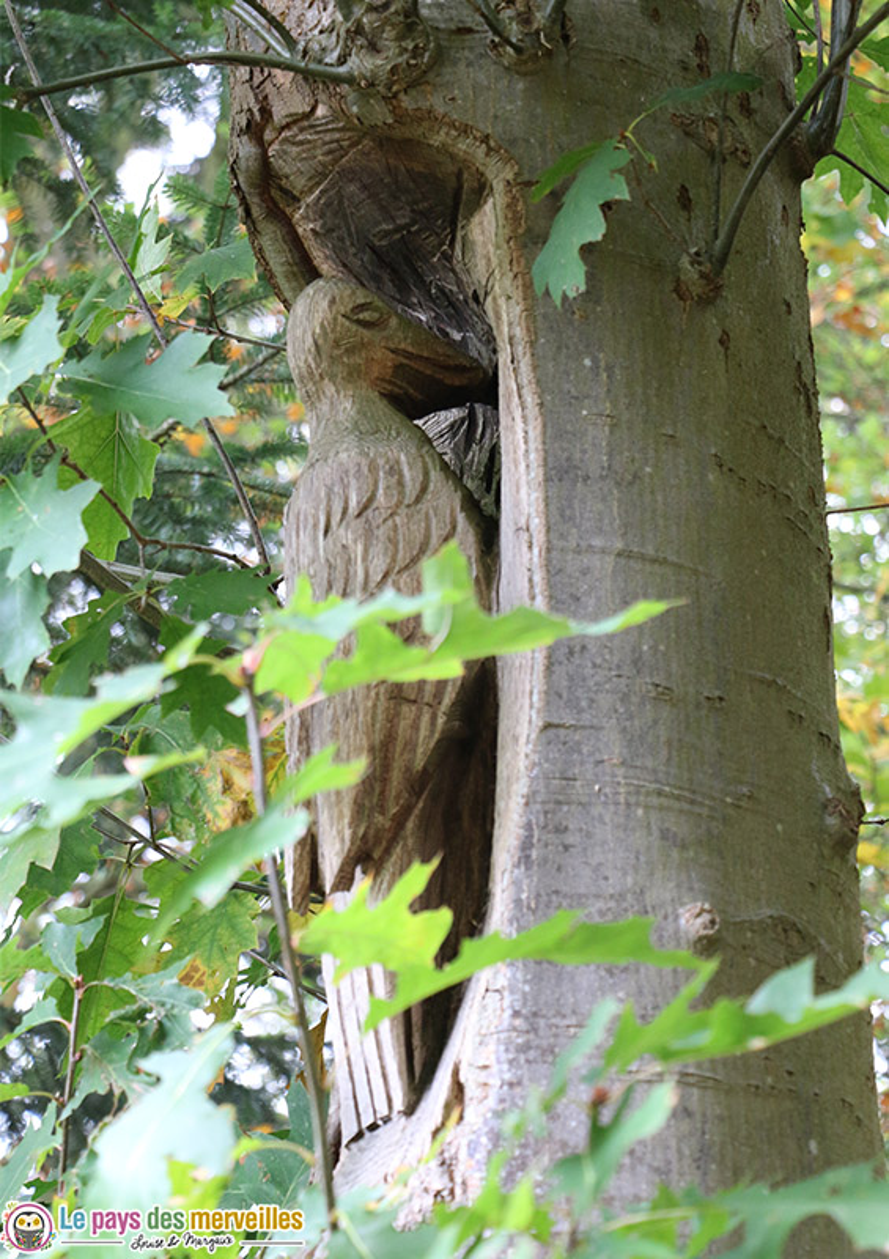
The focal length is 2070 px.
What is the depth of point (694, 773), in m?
1.185
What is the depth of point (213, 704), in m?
1.287
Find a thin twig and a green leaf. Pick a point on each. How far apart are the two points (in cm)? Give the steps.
Thin twig: at (291, 968), depth ≈ 95.3 cm
Green leaf: at (475, 954), depth ≈ 94.4 cm
Offset across the image ≈ 8.5 cm
Depth offset = 95.3 - 94.4 = 0.9 cm
Total distance = sqrt(offset across the image^2 + depth offset^2) = sqrt(8.5^2 + 0.9^2) = 8.5 cm
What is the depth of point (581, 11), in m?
1.365
